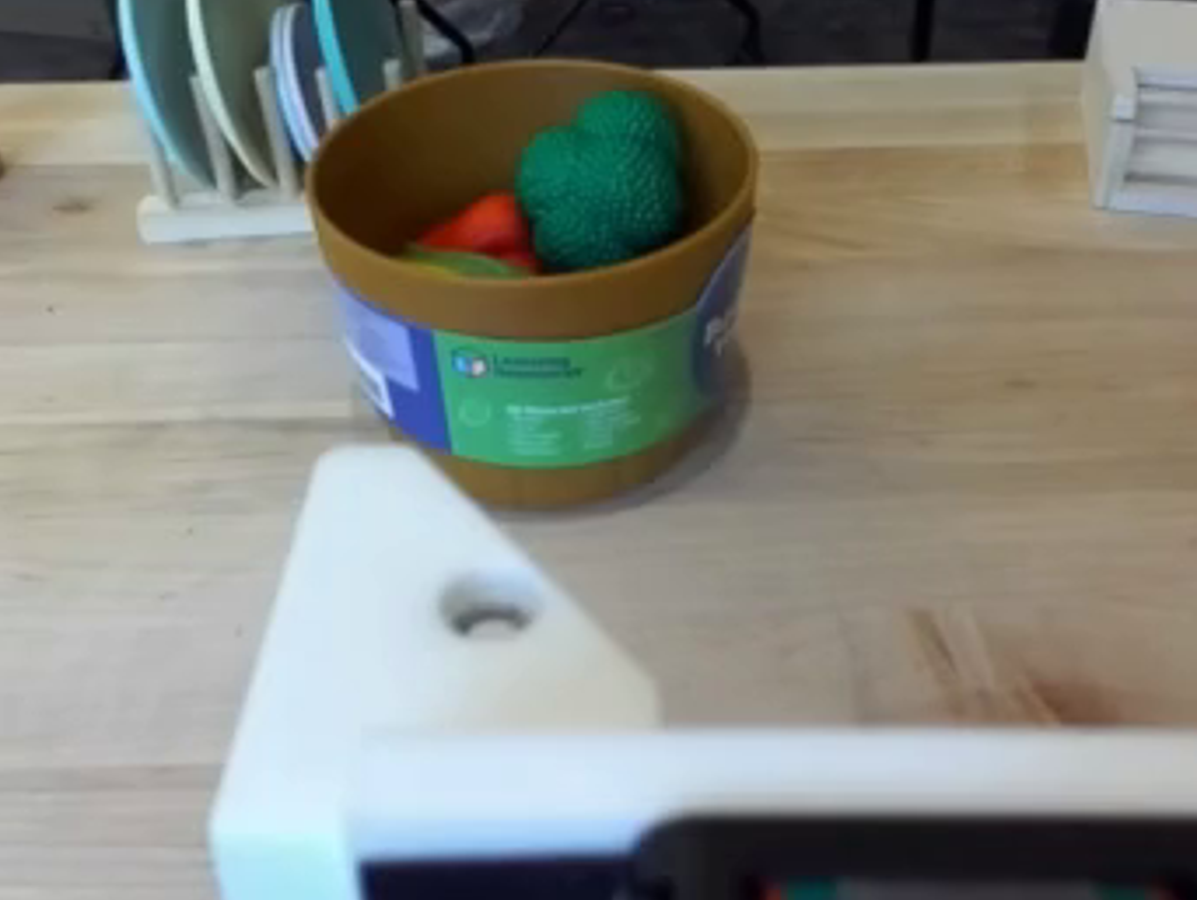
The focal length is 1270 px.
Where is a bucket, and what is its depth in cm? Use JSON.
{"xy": [547, 376], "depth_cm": 36.2}
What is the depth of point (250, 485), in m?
0.422
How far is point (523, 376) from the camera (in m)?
0.362
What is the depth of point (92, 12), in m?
2.836
